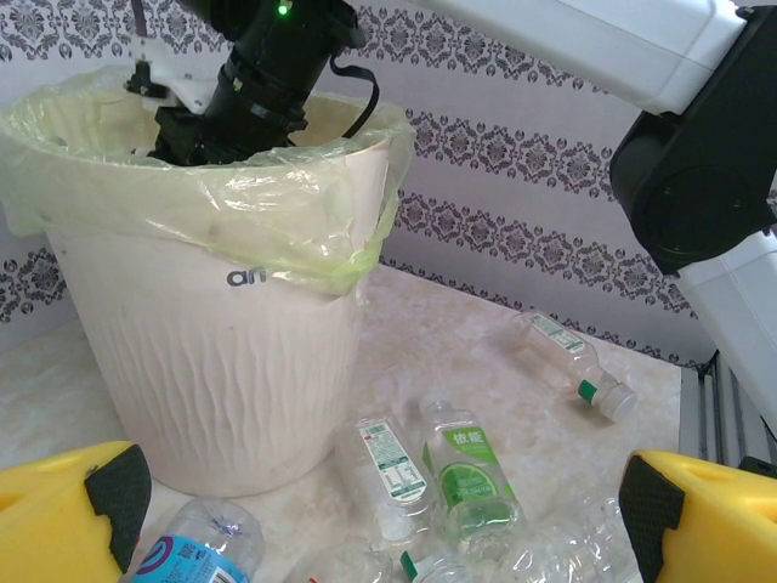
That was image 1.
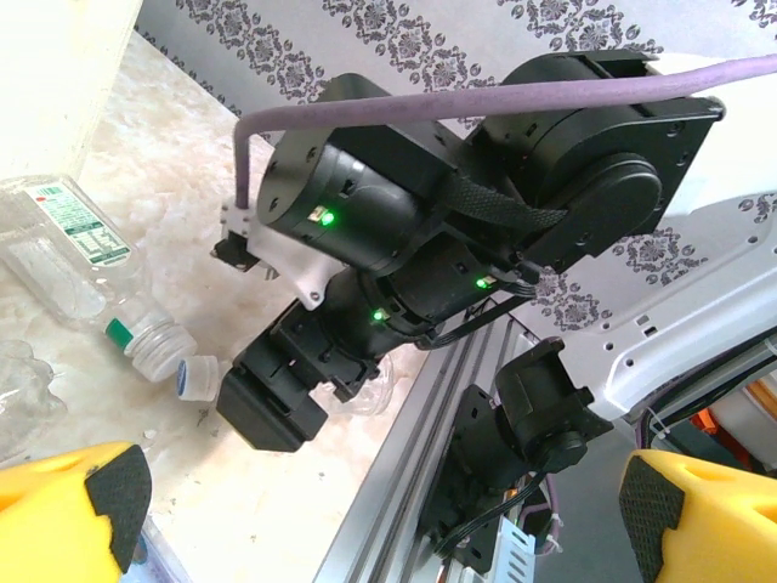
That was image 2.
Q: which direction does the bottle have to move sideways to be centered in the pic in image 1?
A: Right
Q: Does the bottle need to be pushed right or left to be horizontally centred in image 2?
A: Right
